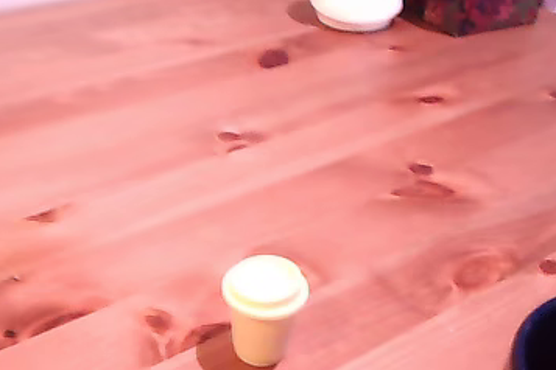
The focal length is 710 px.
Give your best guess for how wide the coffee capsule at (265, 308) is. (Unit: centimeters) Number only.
2.8
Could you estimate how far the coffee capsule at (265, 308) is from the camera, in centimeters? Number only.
29.2
